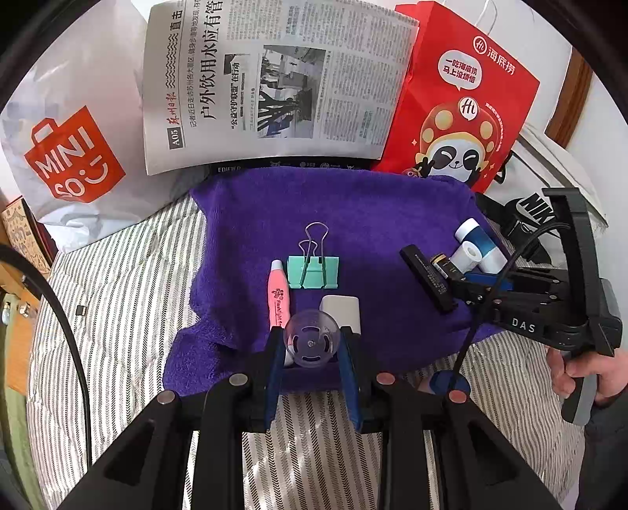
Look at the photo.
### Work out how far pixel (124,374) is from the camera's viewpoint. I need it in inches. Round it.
Roughly 5 inches from the viewpoint.

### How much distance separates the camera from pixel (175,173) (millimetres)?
I'd estimate 219 millimetres.

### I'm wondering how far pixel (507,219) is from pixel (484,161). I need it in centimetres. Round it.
roughly 11 centimetres

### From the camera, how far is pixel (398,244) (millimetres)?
The depth is 246 millimetres.

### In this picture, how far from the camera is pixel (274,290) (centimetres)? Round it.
I'd say 18 centimetres.

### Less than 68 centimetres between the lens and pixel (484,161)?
Yes.

